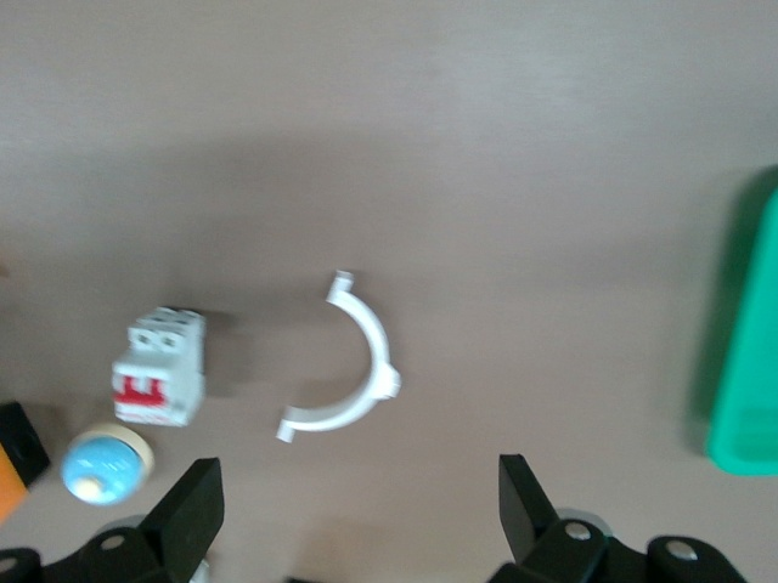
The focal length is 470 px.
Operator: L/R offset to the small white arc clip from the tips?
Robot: right: 0.005 metres
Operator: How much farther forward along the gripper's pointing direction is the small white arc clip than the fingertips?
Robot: 0.212 metres
